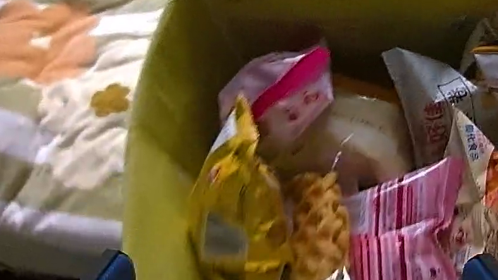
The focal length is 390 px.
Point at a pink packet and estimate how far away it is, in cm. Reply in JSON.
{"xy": [287, 89], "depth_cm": 22.0}
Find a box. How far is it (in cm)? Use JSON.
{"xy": [230, 12], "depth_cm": 26.6}
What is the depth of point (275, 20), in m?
0.27
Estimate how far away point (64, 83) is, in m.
0.55
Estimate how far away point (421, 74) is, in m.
0.25
